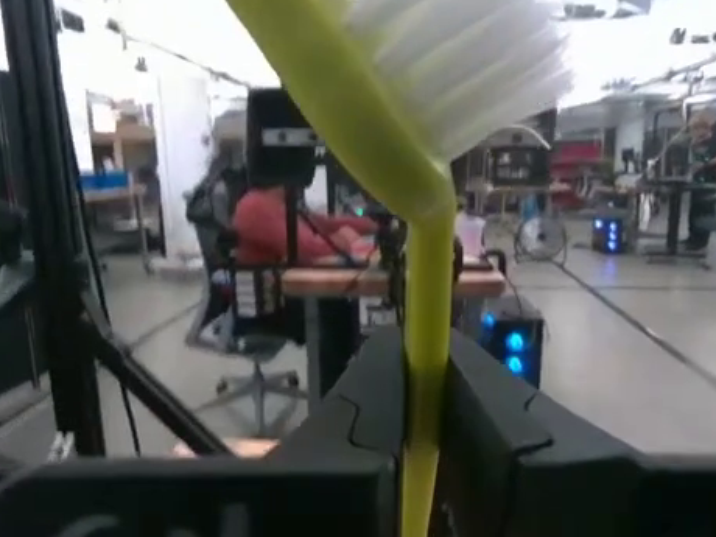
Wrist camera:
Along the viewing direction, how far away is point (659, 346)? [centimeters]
313.0cm, roughly.
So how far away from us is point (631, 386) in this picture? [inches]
It's about 104.2in away.
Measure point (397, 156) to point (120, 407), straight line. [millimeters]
That's roughly 574mm.
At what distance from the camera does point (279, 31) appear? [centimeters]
It's 6.8cm away.
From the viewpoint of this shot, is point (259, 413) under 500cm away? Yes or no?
yes
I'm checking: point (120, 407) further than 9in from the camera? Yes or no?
yes
